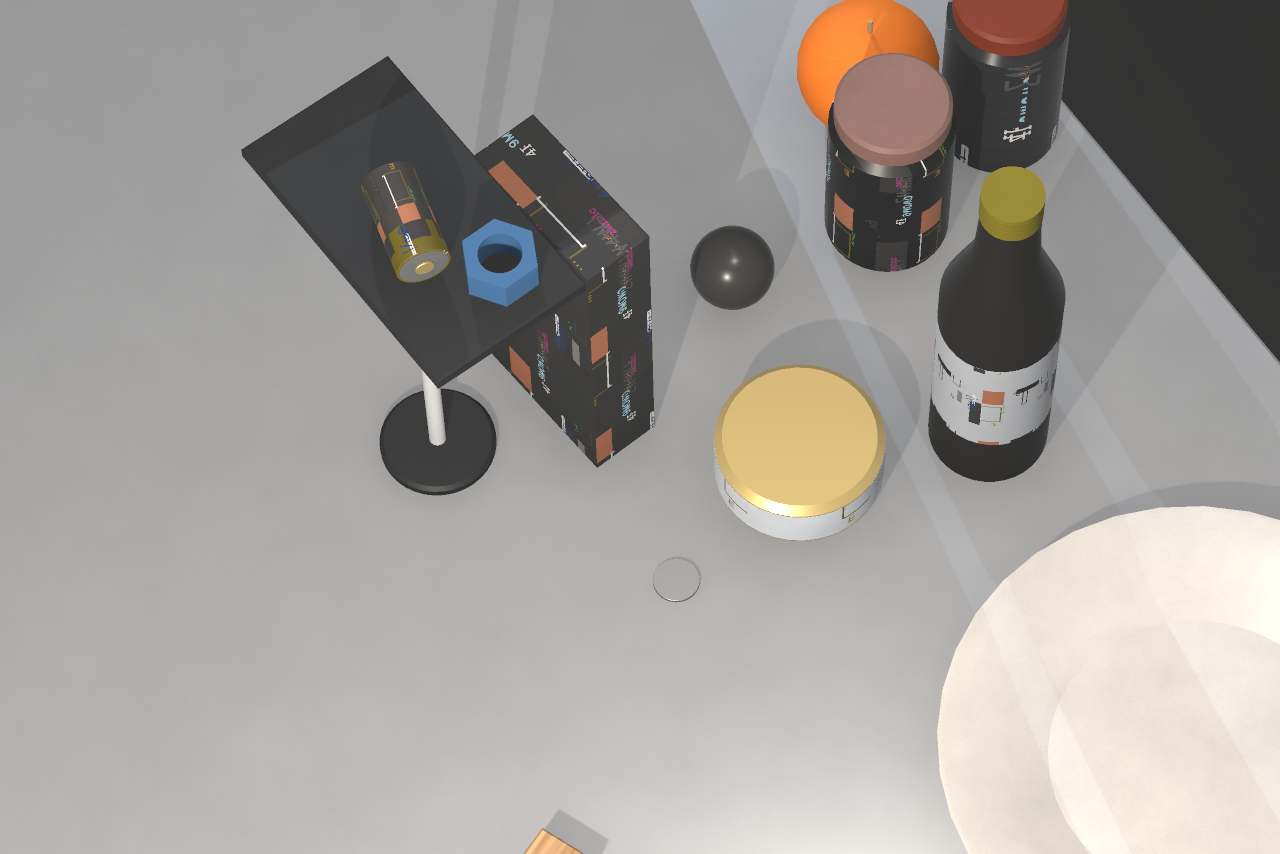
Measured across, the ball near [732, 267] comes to four centimetres.
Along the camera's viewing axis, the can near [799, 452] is two hundred thirty-two centimetres out.
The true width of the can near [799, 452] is eight centimetres.
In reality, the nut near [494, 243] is three centimetres wide.
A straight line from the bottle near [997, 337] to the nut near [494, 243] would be twenty-five centimetres long.
